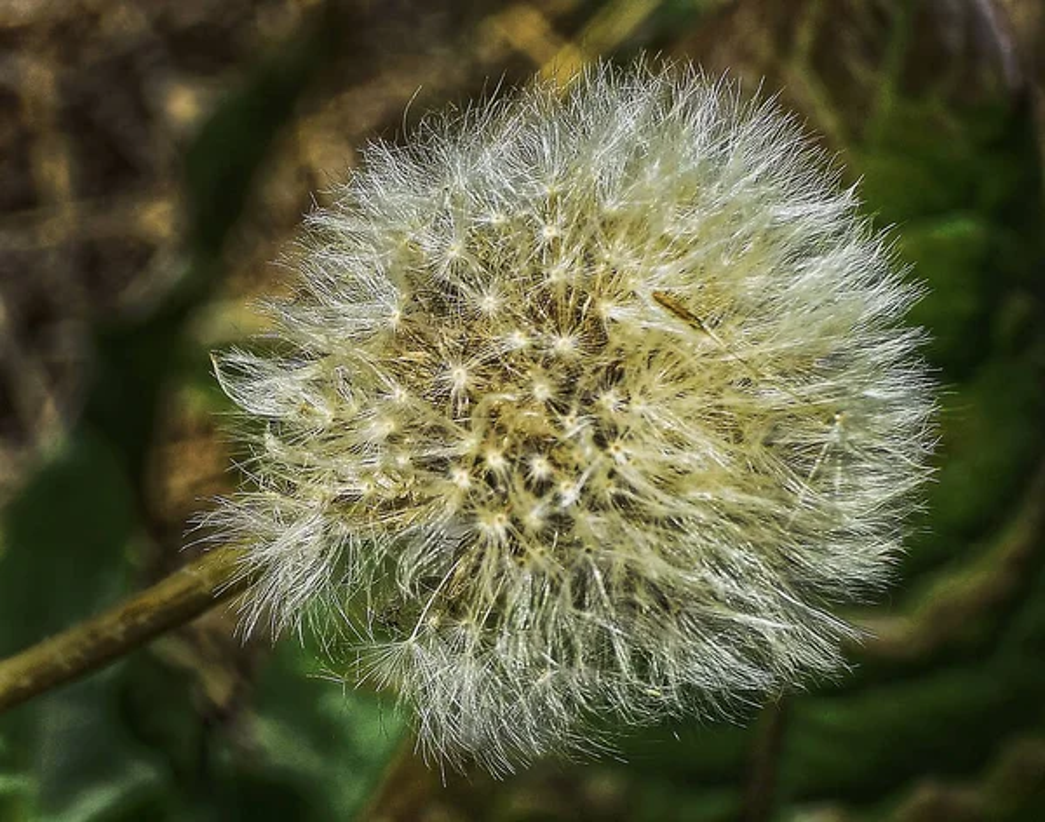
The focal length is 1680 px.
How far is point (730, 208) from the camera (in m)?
0.096
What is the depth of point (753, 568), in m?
0.095
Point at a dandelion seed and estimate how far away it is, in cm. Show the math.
Position in the image: (584, 415)
Endpoints: (249, 624), (850, 195)
Span in pixels = √((850 − 249)² + (624 − 195)²) = 738 px
Physical span ≈ 4.2 cm
Distance from the camera = focal length × physical span / span in pixels = 1680 × 4.2 / 738 = 9.6 cm
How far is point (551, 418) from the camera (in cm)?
9.4
